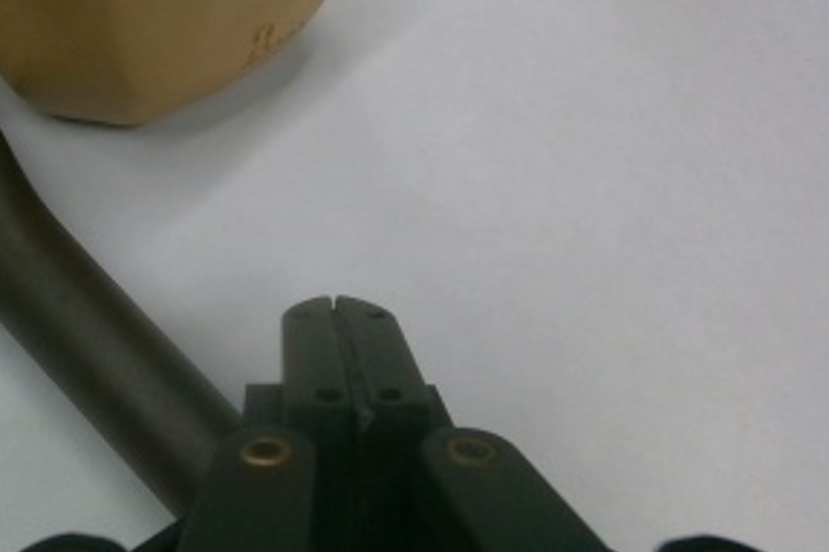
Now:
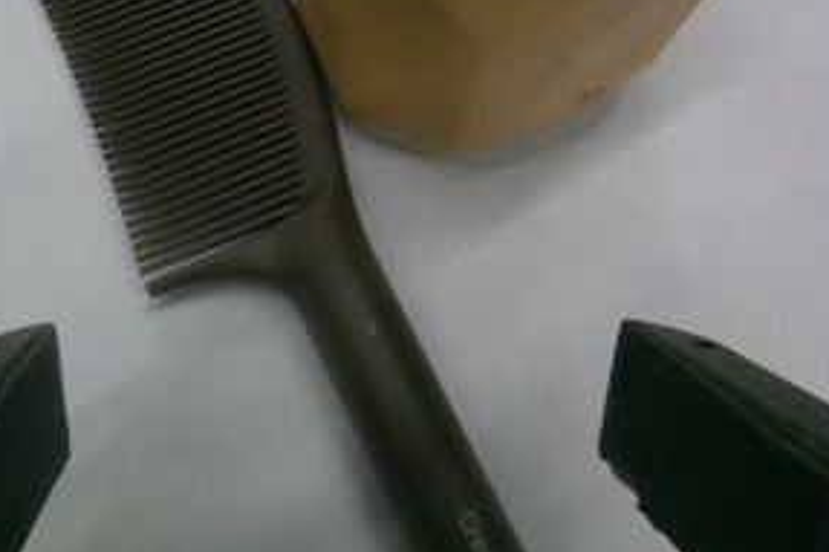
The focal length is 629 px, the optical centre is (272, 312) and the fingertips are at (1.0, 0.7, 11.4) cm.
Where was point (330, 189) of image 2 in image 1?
out of view
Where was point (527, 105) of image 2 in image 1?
[192, 41]
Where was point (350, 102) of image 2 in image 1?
[9, 74]
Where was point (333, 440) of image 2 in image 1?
[71, 442]
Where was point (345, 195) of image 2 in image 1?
[13, 171]
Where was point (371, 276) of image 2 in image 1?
[61, 247]
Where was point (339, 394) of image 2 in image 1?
[58, 384]
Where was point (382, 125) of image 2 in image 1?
[55, 97]
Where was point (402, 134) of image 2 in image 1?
[81, 104]
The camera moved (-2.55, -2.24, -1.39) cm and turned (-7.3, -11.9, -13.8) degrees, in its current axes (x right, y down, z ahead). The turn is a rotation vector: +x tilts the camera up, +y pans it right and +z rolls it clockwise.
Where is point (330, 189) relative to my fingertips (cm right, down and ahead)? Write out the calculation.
Same point in image 1: out of view, so can't triangulate
Depth ≈ 12.6 cm
Right of the camera = (x - centre x) × depth / focal length = (330 - 272) × 12.6 / 629 = 1.2 cm
Down from the camera = (y - centre y) × depth / focal length = (189 - 312) × 12.6 / 629 = -2.5 cm
Offset = (right, down, depth) - fingertips = (1.2, -2.5, 12.6) - (1.0, 0.7, 11.4) = (0.2, -3.2, 1.2) cm
Between the fingers? no
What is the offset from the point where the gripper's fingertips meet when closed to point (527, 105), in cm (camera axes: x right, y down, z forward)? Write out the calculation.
Same point in image 1: (192, 41)
Lens distortion: small
Without the rotation = (192, 41) rotated by (7.3, 11.9, 13.8) degrees = (403, -58)
Disparity in y = -58 - 105 = -163 px
Pixels from centre = -58 - 312 = -370 px
Depth = (focal length × move down - pixels from centre × move ahead) / disparity = (629 × (-2.24) - (-370) × (-1.39)) / (-163) = (-1408.96 - 514.3) / (-163) = -1923.26 / (-163) = 11.8 cm
Right of the camera = (x - centre x) × depth / focal length = (527 - 272) × 11.8 / 629 = 4.8 cm
Down from the camera = (y - centre y) × depth / focal length = (105 - 312) × 11.8 / 629 = -3.9 cm
Offset = (right, down, depth) - fingertips = (4.8, -3.9, 11.8) - (1.0, 0.7, 11.4) = (3.8, -4.6, 0.4) cm
Between the fingers? no
